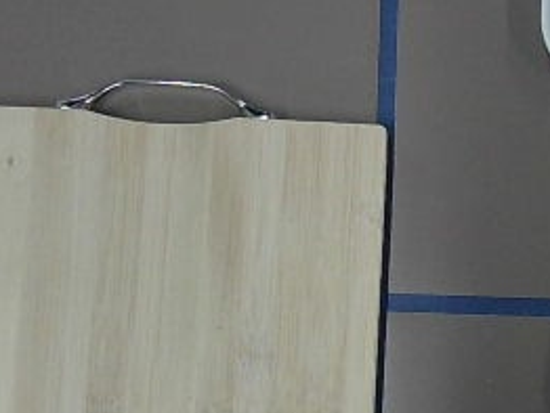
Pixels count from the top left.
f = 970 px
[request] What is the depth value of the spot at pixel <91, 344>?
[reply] 53.9cm.
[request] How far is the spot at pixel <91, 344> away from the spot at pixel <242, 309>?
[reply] 8.2cm.
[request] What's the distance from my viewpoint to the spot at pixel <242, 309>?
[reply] 52.8cm.
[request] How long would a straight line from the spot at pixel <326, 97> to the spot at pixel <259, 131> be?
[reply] 4.1cm.
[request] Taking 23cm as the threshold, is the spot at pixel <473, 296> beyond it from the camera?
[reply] Yes.
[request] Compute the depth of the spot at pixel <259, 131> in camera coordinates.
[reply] 53.6cm.
